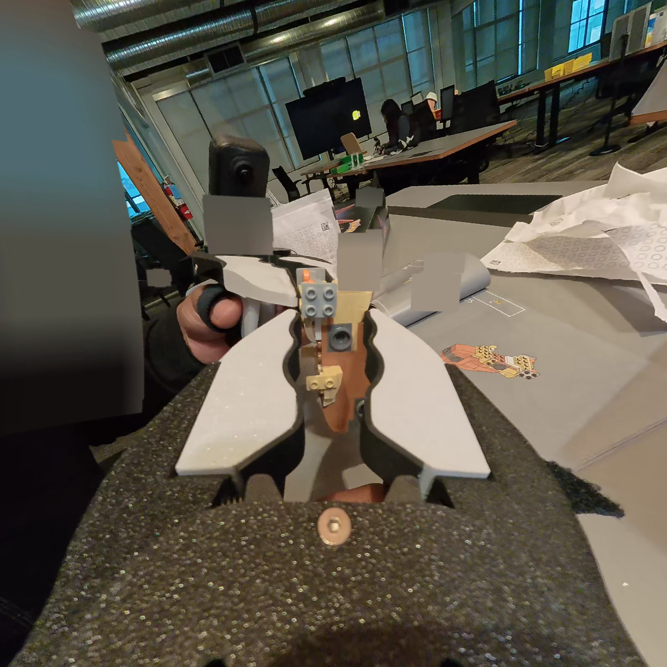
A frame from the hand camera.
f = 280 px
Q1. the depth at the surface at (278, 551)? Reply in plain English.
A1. Approximately 4.7 cm.

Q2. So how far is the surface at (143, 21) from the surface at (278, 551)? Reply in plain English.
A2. About 535.4 cm.

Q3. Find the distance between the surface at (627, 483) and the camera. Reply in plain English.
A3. Around 14.9 cm.

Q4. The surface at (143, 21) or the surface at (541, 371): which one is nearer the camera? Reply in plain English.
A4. It looks like the surface at (541, 371) is nearer.

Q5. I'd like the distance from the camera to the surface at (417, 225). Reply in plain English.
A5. I'd say 58.2 cm.

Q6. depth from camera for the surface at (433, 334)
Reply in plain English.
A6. Approximately 29.0 cm.

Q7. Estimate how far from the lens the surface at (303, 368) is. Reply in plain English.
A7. About 32.0 cm from the camera.

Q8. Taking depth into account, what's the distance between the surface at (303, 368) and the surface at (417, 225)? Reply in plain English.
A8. About 42.8 cm.

